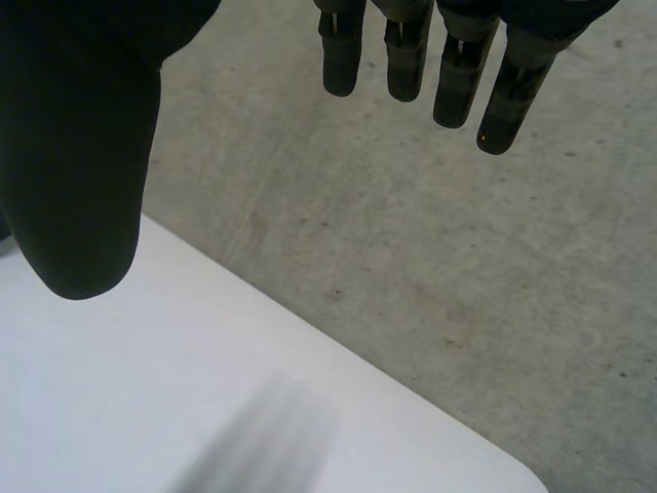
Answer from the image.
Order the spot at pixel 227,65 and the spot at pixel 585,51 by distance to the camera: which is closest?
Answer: spot at pixel 585,51
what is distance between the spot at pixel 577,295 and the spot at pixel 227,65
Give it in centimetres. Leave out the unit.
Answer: 67.3
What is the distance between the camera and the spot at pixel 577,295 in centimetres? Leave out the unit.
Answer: 60.0
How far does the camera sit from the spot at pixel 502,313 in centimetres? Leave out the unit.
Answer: 63.3
